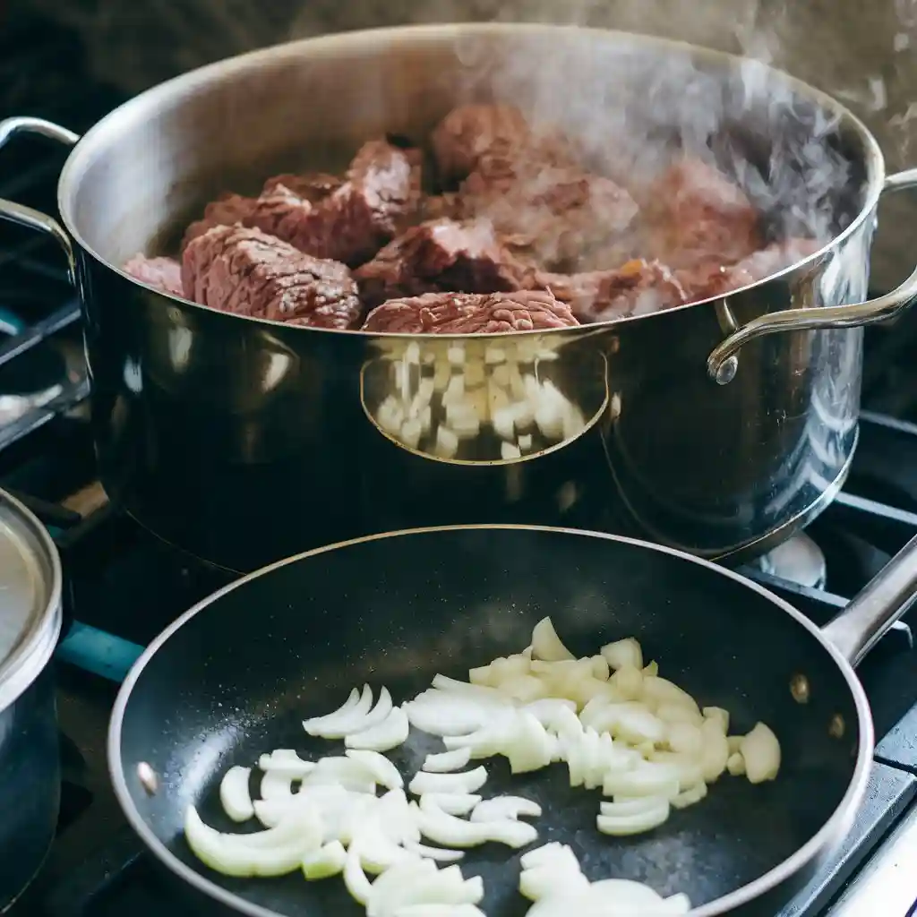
real length of the seared beef cube at (469, 312) (centimetres) ... 7.2
real length of the browned meat chunk at (330, 206) (centimetres) ... 9.9
real length of the pot rim at (430, 35) (centimetres) ... 33.5
closer: the seared beef cube at (469, 312) or the browned meat chunk at (330, 206) ... seared beef cube
the browned meat chunk at (330, 206) → the pot rim at (430, 35) length (centimetres) ... 10.5
3D dist the chopped onion piece at (254, 845) to the seared beef cube at (469, 312) (centimetres) ... 20.9
